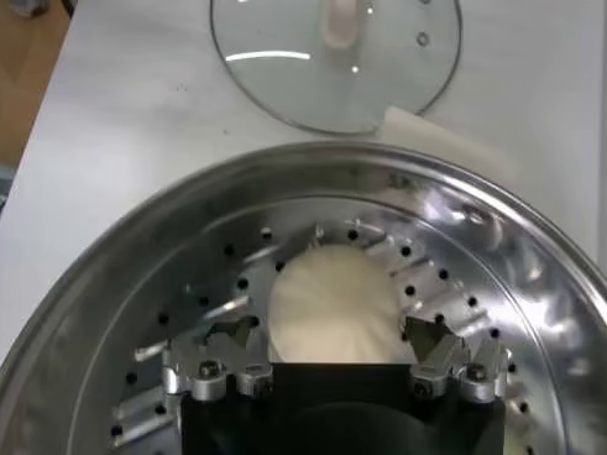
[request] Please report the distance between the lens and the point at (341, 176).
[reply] Roughly 22.0 centimetres
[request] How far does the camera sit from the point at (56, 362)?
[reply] Roughly 18.5 centimetres
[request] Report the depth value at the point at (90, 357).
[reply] Roughly 21.4 centimetres
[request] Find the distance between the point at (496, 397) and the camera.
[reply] Roughly 14.7 centimetres
